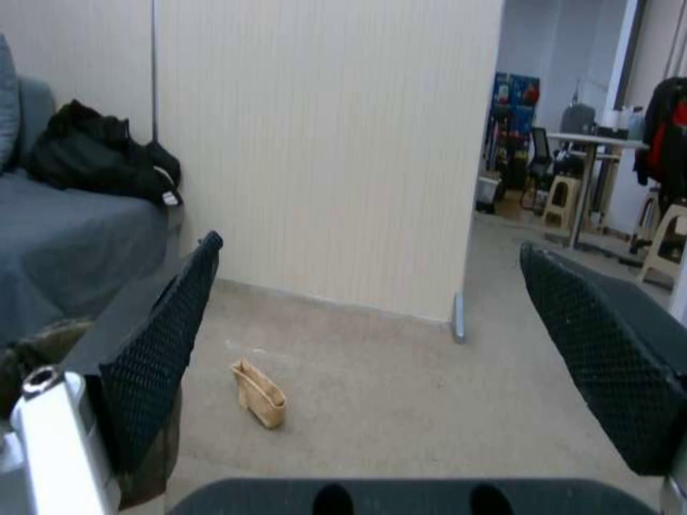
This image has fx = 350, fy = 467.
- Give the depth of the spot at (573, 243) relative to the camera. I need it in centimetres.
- 334.1 centimetres
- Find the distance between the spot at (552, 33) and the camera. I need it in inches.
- 235.2 inches
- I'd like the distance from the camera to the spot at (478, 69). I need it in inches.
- 50.8 inches
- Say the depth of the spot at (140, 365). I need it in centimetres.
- 7.4 centimetres
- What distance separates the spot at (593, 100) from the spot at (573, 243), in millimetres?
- 3526 millimetres
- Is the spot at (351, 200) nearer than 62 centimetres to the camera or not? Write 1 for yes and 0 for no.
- 0
